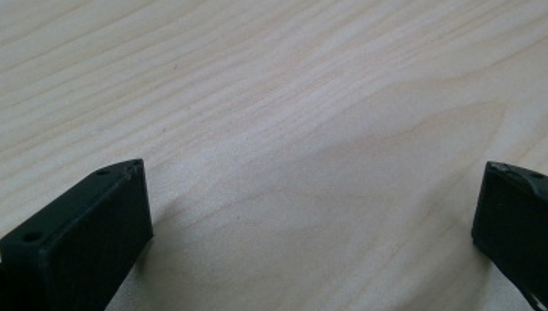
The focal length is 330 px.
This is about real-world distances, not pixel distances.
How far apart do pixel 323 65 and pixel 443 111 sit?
0.046 metres

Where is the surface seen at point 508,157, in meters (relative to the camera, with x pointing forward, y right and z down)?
(0.107, 0.077, 0.001)

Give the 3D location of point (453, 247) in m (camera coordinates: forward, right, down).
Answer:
(0.095, 0.053, 0.027)

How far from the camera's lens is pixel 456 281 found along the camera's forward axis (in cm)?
9.1

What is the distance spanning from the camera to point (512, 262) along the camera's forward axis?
2.84 inches

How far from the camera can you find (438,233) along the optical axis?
0.097 metres

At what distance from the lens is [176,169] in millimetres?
109

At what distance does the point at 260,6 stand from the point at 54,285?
122 millimetres

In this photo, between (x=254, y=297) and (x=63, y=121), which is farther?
(x=63, y=121)

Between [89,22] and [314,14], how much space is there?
0.305 feet

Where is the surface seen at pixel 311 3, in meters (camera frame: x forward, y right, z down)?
(0.139, 0.016, -0.064)

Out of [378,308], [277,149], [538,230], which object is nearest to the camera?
[538,230]

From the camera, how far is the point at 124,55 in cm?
13.0

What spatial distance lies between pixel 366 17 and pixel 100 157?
0.373ft

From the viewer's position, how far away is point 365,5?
0.138m

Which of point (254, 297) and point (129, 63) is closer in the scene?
point (254, 297)

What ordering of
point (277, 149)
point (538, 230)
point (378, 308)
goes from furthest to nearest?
1. point (277, 149)
2. point (378, 308)
3. point (538, 230)

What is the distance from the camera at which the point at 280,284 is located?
0.092m

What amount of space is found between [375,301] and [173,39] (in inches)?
4.63

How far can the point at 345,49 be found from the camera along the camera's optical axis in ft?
0.420

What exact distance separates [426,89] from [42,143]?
0.136 m

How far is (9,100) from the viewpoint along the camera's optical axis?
0.122 m
